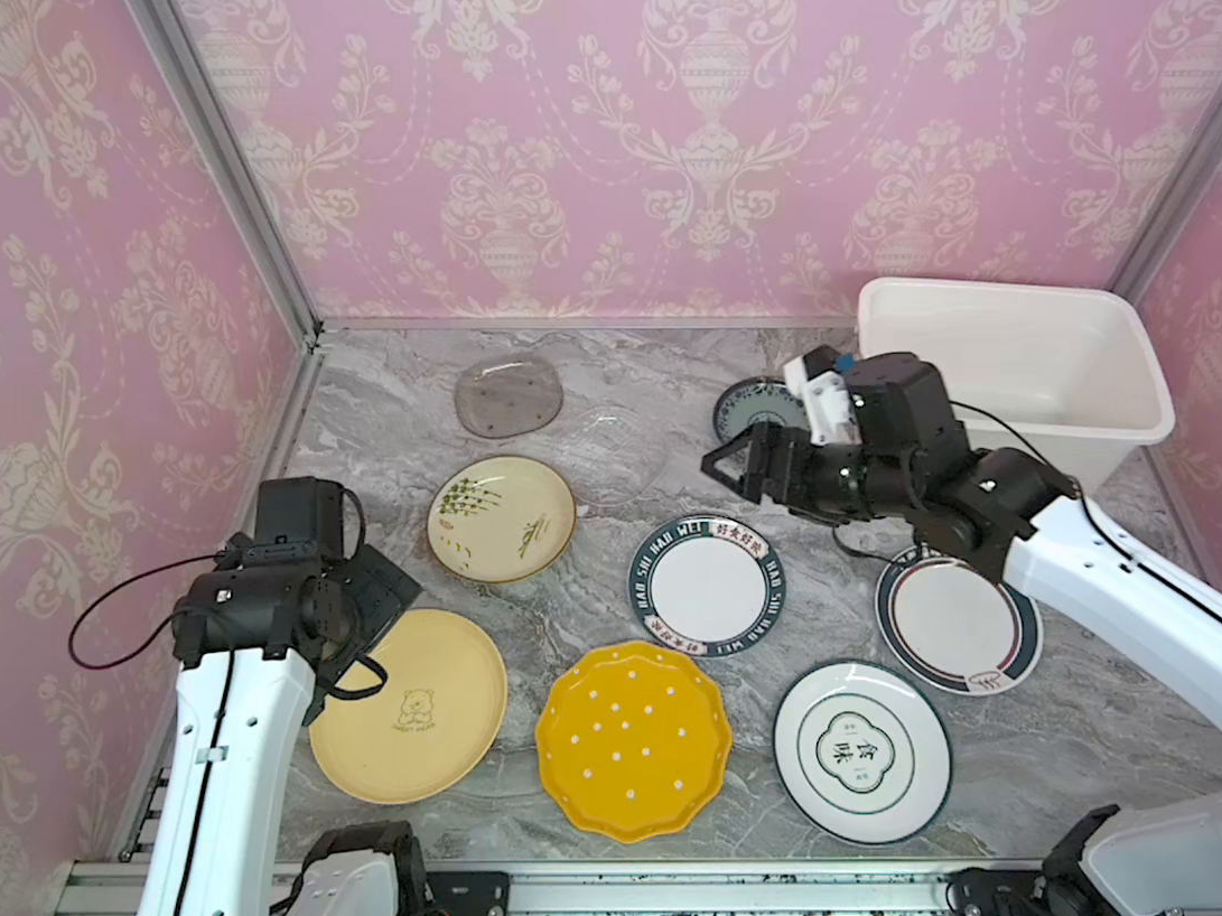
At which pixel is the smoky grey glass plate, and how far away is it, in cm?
(501, 396), 115.1 cm
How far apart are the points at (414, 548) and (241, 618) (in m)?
0.507
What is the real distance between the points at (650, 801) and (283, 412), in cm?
76.2
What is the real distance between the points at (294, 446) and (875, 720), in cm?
81.2
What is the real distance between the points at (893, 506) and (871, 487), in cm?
2.1
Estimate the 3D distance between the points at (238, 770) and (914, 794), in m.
0.634
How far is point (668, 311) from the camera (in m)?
1.264
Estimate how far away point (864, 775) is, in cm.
82.9
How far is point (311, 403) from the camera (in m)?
1.166
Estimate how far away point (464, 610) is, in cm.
95.2
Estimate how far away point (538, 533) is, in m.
1.008
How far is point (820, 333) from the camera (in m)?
1.230
